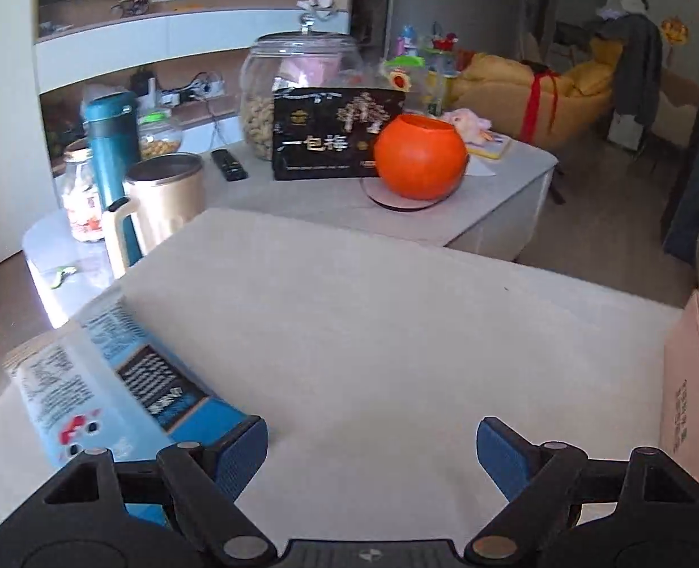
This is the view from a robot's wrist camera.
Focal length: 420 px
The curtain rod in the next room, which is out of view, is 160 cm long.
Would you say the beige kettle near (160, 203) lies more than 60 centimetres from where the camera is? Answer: Nope
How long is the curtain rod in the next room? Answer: The curtain rod is 160 cm long.
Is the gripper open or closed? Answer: The gripper is open.
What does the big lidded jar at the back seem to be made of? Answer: Clear glass or plastic
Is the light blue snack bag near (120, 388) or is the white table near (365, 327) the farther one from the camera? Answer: I think the white table.
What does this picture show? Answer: A black two-fingered gripper faces a pale tabletop with a blue and white packet on it, with jars, cups and a round orange container on surfaces behind and a living area in the background.
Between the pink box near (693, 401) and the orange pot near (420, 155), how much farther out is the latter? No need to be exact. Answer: by 46 centimetres
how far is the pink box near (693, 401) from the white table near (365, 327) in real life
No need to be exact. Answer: approx 19 centimetres
